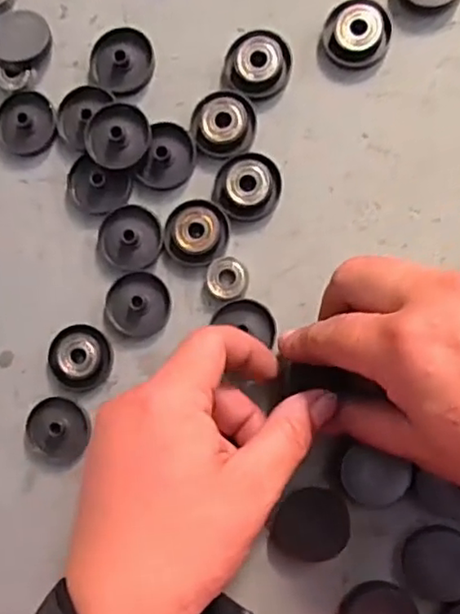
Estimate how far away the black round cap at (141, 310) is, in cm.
32.5
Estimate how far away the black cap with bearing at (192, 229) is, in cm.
32.0
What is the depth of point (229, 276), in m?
0.32
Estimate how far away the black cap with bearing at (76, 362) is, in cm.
32.8
